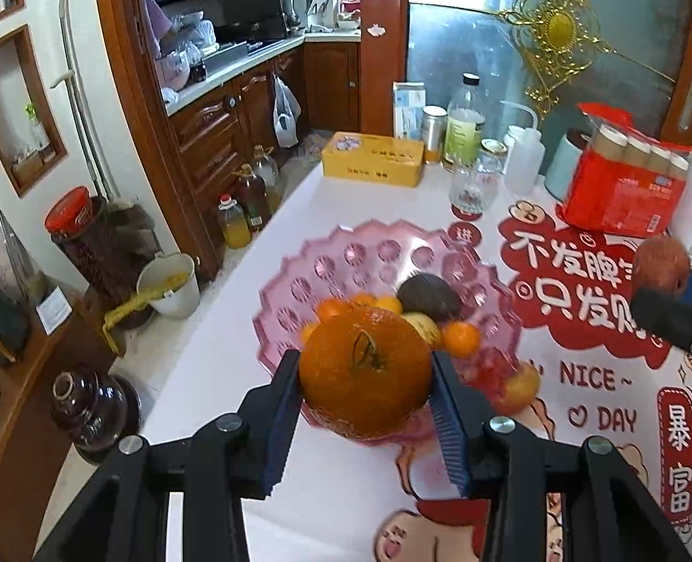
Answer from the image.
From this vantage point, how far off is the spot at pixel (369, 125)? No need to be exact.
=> Estimated at 69 centimetres.
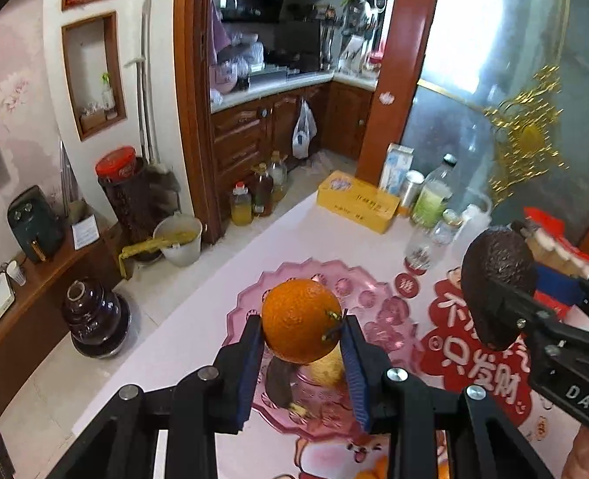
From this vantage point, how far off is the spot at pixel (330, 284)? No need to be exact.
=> Estimated at 43 centimetres.
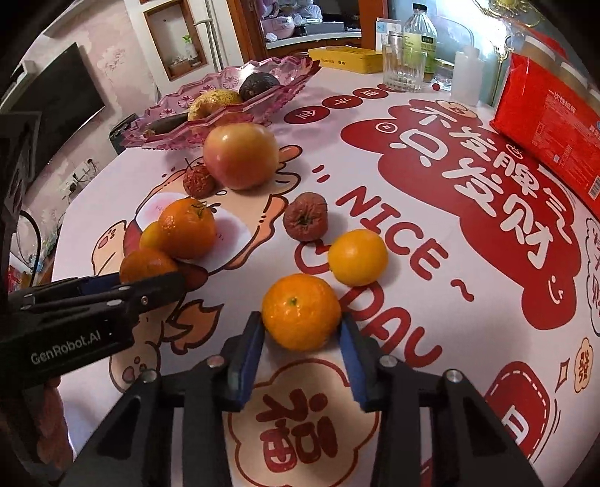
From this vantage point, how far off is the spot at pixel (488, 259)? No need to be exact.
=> Estimated at 13 centimetres.
